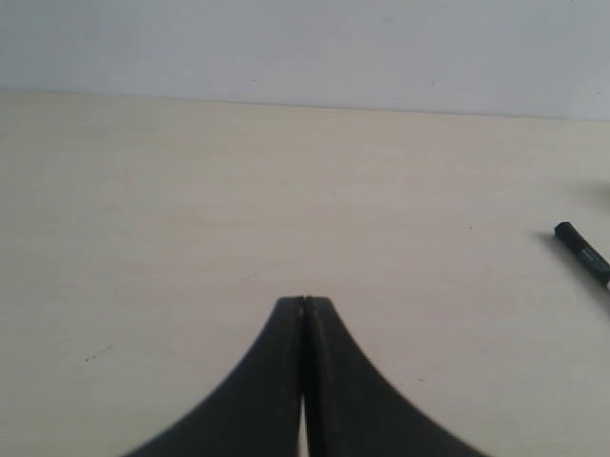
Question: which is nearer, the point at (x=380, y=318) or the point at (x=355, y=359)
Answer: The point at (x=355, y=359)

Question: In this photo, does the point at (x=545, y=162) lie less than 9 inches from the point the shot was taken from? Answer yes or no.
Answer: No

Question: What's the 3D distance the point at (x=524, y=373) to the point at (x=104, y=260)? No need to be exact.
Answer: 13 inches

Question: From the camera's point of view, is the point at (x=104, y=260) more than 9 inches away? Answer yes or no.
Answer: Yes

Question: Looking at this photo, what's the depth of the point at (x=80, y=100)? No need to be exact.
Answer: 25 inches

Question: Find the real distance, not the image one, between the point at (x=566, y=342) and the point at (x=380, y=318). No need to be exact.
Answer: 5 inches

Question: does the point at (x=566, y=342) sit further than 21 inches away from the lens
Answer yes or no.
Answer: No

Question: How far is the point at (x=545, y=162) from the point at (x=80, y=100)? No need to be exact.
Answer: 24 inches

